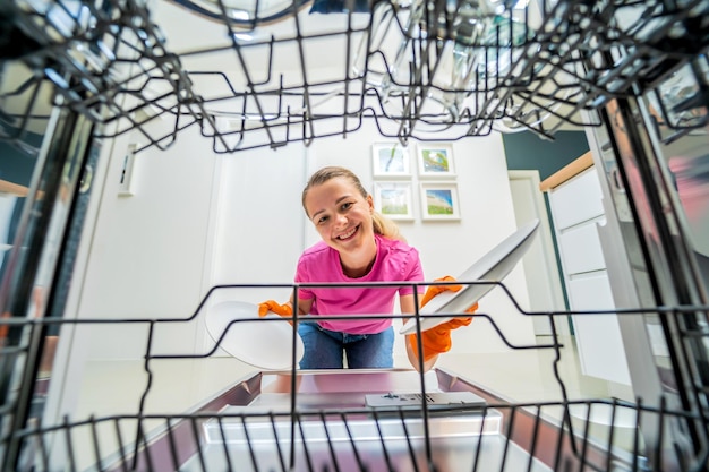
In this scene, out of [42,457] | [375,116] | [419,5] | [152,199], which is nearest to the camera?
[42,457]

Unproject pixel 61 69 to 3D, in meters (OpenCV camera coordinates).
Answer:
(-0.22, -0.13, 0.23)

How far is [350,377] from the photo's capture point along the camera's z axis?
0.56 m

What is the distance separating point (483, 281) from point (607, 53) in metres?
0.24

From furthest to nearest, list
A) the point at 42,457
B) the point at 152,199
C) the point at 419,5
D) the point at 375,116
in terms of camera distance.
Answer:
1. the point at 152,199
2. the point at 375,116
3. the point at 419,5
4. the point at 42,457

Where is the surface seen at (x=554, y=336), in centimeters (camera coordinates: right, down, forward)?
(14, 7, 22)

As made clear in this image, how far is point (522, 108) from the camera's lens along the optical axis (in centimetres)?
33

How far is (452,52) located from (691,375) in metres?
0.40

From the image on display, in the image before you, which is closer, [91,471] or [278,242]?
[91,471]

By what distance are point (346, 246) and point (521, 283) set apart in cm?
199

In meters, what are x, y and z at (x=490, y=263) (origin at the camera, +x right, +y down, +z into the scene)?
(0.13, 0.03, 0.30)

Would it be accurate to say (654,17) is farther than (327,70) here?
No

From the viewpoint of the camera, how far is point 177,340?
78.5 inches

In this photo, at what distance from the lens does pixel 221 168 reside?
2268mm

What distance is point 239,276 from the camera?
84.9 inches

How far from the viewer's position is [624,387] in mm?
1062

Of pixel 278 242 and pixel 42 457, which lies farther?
pixel 278 242

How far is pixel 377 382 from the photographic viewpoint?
1.73ft

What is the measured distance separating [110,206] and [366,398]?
353 millimetres

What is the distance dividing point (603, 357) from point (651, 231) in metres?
1.10

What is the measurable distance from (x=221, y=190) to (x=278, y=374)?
194 centimetres

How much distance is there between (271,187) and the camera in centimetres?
232

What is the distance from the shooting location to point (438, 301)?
34 centimetres
